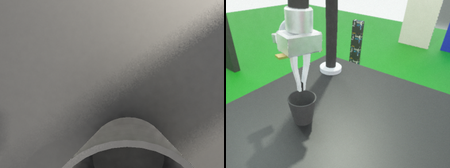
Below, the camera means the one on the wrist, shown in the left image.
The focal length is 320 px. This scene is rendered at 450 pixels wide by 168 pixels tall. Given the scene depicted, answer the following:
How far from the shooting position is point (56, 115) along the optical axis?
20.8cm

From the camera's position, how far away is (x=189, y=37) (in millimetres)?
195

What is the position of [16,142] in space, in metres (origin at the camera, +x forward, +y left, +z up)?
(0.212, 0.063, -0.039)

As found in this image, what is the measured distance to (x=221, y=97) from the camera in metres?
0.20

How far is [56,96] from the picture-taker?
0.21m

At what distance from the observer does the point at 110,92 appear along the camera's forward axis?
20.3 cm

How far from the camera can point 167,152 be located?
0.424 feet

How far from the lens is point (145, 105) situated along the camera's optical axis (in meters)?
0.20

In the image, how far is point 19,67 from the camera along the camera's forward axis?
20.4 centimetres

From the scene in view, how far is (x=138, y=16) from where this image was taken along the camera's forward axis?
0.20 m
